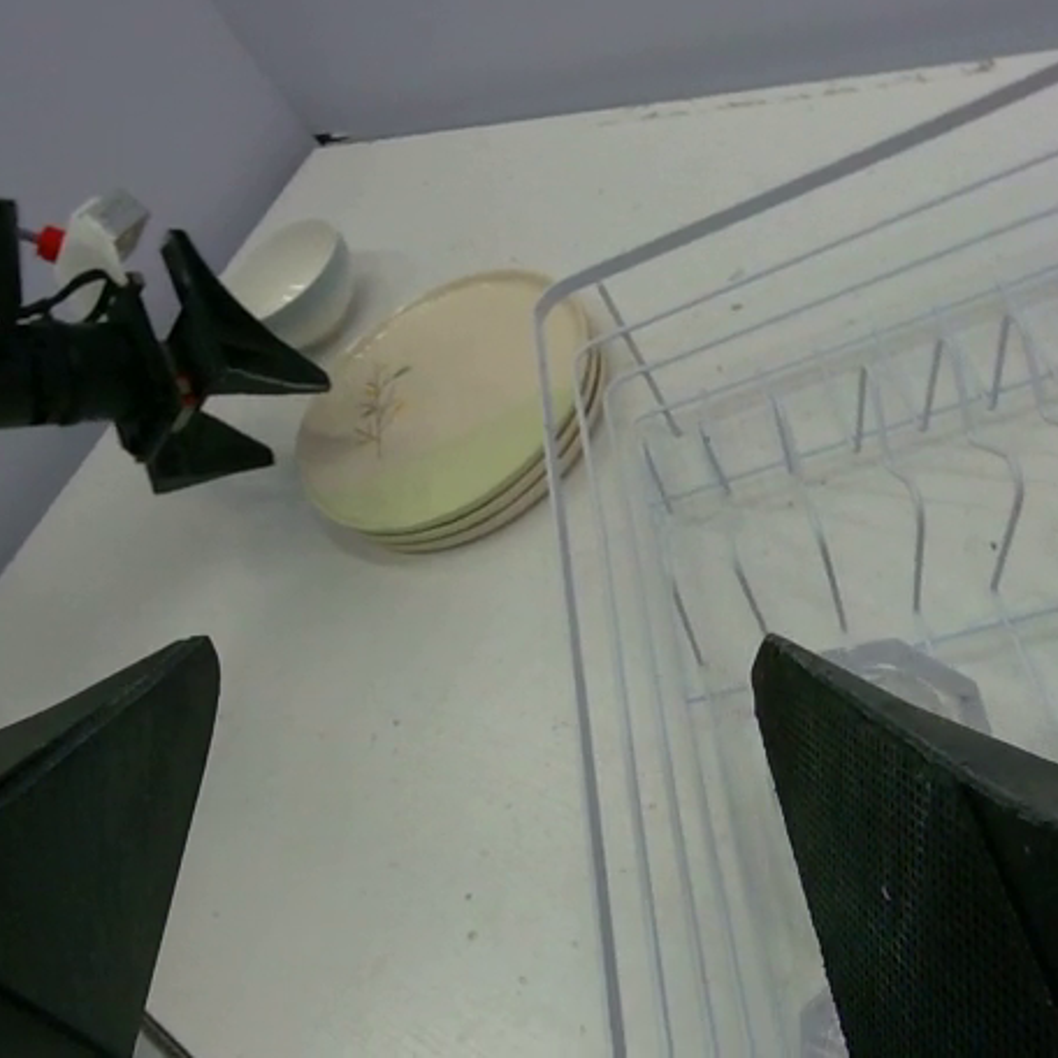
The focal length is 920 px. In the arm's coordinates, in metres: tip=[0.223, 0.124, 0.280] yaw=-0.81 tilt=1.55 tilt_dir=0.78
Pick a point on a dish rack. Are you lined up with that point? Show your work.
Dish rack: pixel (882, 414)
Going straight down, the gripper lands at: (832, 961)
Error right in the image ≈ 0.080 m
Error up in the image ≈ 0.243 m
Image right, in the arm's axes = (cos(yaw), sin(yaw)) = (cos(-0.81), sin(-0.81)) = (0.689, -0.724)
Image up, in the arm's axes = (-sin(yaw), cos(yaw)) = (0.724, 0.689)
Move = error right × image right + error up × image up = 0.080 × (0.689, -0.724) + 0.243 × (0.724, 0.689) = (0.231, 0.110) m
Target = tip + move = (0.223, 0.124) + (0.231, 0.110) = (0.454, 0.234) m
Distance to move = √(0.231² + 0.110²) = 0.256 m
Lined up (within 0.02 m)? 0.256 ≥ 0.02, so no
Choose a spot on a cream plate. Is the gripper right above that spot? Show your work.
Cream plate: pixel (425, 430)
Going straight down, the gripper lands at: (832, 961)
Error right in the image ≈ -0.171 m
Error up in the image ≈ 0.315 m
Image right, in the arm's axes = (cos(yaw), sin(yaw)) = (cos(-0.81), sin(-0.81)) = (0.689, -0.724)
Image up, in the arm's axes = (-sin(yaw), cos(yaw)) = (0.724, 0.689)
Move = error right × image right + error up × image up = -0.171 × (0.689, -0.724) + 0.315 × (0.724, 0.689) = (0.110, 0.341) m
Target = tip + move = (0.223, 0.124) + (0.110, 0.341) = (0.333, 0.465) m
Distance to move = √(0.110² + 0.341²) = 0.358 m
Lined up (within 0.02 m)? 0.358 ≥ 0.02, so no
